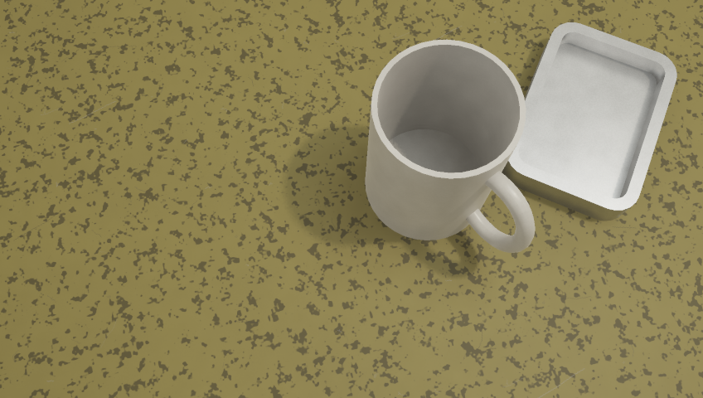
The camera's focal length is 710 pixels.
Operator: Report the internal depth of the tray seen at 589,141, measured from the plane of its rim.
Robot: 1.3 centimeters
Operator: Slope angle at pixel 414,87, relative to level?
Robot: 90 degrees
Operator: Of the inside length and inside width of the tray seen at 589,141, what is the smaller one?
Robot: 7.0 centimeters
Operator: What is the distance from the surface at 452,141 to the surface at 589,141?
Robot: 8.8 centimeters
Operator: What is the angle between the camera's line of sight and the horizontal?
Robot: 70 degrees
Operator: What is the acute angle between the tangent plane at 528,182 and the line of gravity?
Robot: 0 degrees
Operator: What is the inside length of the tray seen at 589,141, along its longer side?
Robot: 10.4 centimeters
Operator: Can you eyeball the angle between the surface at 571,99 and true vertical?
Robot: 90 degrees
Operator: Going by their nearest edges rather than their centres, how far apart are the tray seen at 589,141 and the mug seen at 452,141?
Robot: 1.1 centimeters
